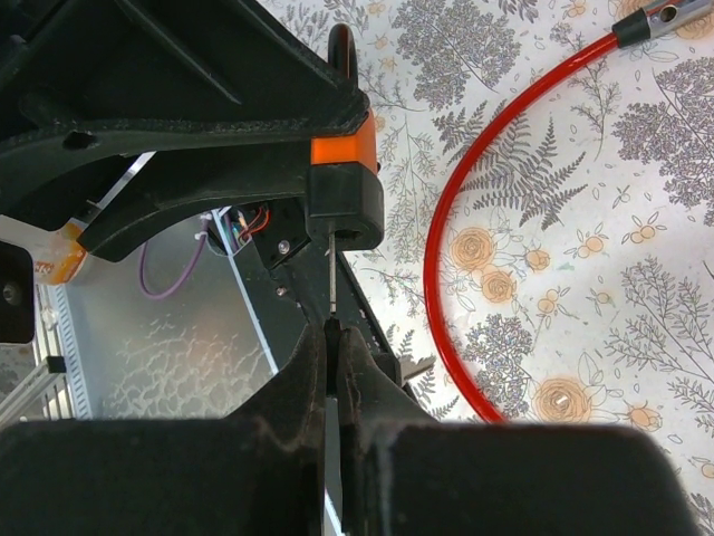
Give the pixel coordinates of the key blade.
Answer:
(333, 274)

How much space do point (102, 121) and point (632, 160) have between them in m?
0.384

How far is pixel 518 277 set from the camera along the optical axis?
414 millimetres

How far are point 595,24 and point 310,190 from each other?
1.297ft

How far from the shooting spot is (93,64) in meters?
0.137

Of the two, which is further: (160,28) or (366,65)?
(366,65)

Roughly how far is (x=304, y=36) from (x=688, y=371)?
52.2cm

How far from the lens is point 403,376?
448mm

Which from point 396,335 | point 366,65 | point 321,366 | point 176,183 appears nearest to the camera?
point 321,366

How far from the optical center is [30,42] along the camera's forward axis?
12.6 cm

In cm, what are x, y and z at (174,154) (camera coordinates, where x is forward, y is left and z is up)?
(18.7, 7.2, 4.5)

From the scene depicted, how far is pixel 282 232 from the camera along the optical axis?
1.786 ft

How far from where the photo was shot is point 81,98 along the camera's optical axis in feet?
0.454

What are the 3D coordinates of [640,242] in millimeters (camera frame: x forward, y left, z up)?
(371, -215, 19)

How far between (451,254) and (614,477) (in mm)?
422

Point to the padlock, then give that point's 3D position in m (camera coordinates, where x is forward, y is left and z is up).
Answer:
(345, 179), at (0.136, 0.003, 0.025)

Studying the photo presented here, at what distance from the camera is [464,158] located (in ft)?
1.463

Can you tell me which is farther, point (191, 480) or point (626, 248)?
point (626, 248)

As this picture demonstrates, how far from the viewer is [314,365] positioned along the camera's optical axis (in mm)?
105
